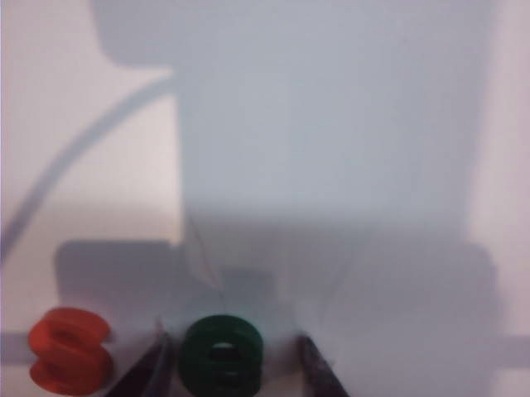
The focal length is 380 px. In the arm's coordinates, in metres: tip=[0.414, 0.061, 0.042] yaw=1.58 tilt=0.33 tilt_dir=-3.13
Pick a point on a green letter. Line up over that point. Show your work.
Green letter: at (220, 352)
Spot straight below the gripper: (235, 341)
Gap right in the image: about -0.004 m
Gap up in the image: about -0.004 m
Image right, in the arm's axes = (cos(yaw), sin(yaw)) = (cos(1.58), sin(1.58)) = (-0.009, 1.000)
Image up, in the arm's axes = (-sin(yaw), cos(yaw)) = (-1.000, -0.009)
Move = gap right * image right + gap up * image up = -0.004 * (-0.009, 1.000) + (-0.004) * (-1.000, -0.009) = (0.004, -0.004) m
Target = tip + move = (0.414, 0.061) + (0.004, -0.004) = (0.418, 0.057) m
Length of the move = sqrt(0.004^2 + (-0.004)^2) = 0.006 m
Lined up to begin with (within 0.02 m)? 0.006 < 0.02, so yes
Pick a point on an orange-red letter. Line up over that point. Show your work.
Orange-red letter: at (70, 351)
Spot straight below the gripper: (235, 341)
Gap right in the image: about -0.042 m
Gap up in the image: about -0.004 m
Image right, in the arm's axes = (cos(yaw), sin(yaw)) = (cos(1.58), sin(1.58)) = (-0.009, 1.000)
Image up, in the arm's axes = (-sin(yaw), cos(yaw)) = (-1.000, -0.009)
Move = gap right * image right + gap up * image up = -0.042 * (-0.009, 1.000) + (-0.004) * (-1.000, -0.009) = (0.004, -0.042) m
Target = tip + move = (0.414, 0.061) + (0.004, -0.042) = (0.418, 0.019) m
Length of the move = sqrt(0.004^2 + (-0.042)^2) = 0.042 m
Lined up to begin with (within 0.02 m)? 0.042 >= 0.02, so no
